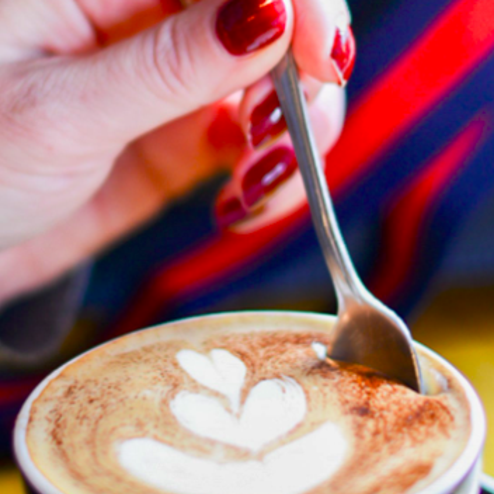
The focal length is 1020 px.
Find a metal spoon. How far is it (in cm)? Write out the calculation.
Pixel: (354, 301)
Opposite edges: (275, 68), (416, 390)
Size in pixels = √((416 - 275)² + (390 - 68)²) = 352 px
Physical size ≈ 8.0 cm
Depth = focal length × physical size / size in pixels = 1020 × 8.0 / 352 = 23.2 cm
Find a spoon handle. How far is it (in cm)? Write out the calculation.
Pixel: (315, 180)
Opposite edges: (284, 56), (348, 295)
Size in pixels = √((348 - 284)² + (295 - 56)²) = 247 px
Physical size ≈ 6.1 cm
Depth = focal length × physical size / size in pixels = 1020 × 6.1 / 247 = 25.2 cm
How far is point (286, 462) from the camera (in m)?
0.19
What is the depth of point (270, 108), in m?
0.29
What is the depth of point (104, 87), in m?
0.25
